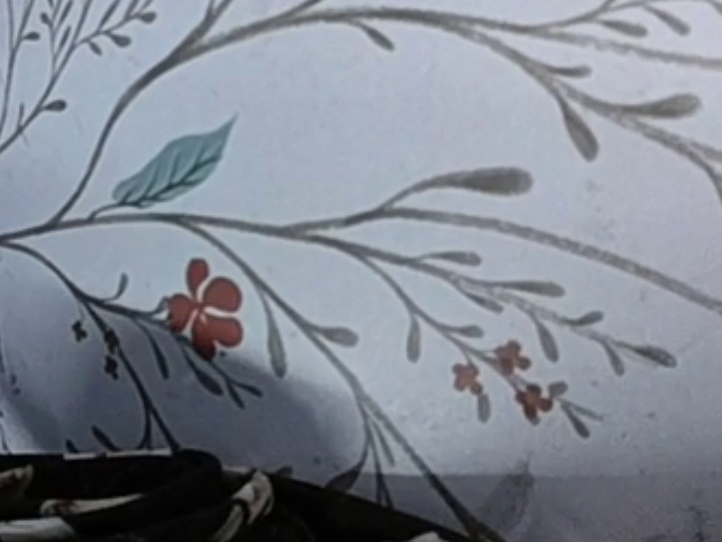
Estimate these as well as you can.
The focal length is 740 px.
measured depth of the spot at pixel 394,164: 88 millimetres
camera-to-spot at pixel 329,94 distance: 91 millimetres
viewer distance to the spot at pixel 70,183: 124 millimetres
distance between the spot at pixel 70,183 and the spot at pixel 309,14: 59 millimetres
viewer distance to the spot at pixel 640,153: 72 millimetres
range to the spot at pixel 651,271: 73 millimetres
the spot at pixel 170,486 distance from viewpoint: 92 millimetres
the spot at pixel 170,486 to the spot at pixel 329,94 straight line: 54 millimetres
